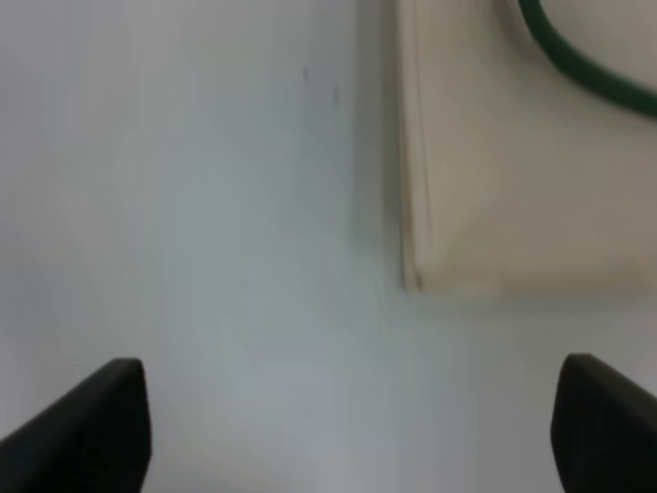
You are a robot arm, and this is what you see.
(1) What's the straight distance from the surface at (435, 265) over to the surface at (370, 62)?
Solution: Somewhere around 14.3 cm.
(2) From this vantage point, how far off is the surface at (154, 376)?
Solution: That's 39.4 cm.
(3) Estimate how far from the lens the surface at (642, 117) is.
Solution: It's roughly 36.4 cm from the lens.
(4) How far does the camera sit from the surface at (370, 62)?
Solution: Depth: 40.2 cm.
